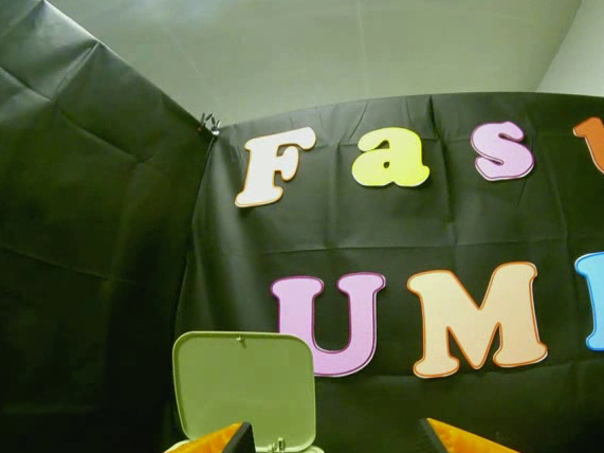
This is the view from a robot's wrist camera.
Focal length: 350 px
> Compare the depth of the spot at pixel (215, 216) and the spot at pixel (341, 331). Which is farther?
Out of the spot at pixel (215, 216) and the spot at pixel (341, 331), the one further from the camera is the spot at pixel (215, 216).
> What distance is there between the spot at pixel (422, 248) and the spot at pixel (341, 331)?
As the crow flies, the spot at pixel (422, 248) to the spot at pixel (341, 331) is 317 millimetres.
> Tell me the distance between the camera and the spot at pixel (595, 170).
The depth of the spot at pixel (595, 170) is 672 millimetres.
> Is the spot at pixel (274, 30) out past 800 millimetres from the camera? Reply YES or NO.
YES
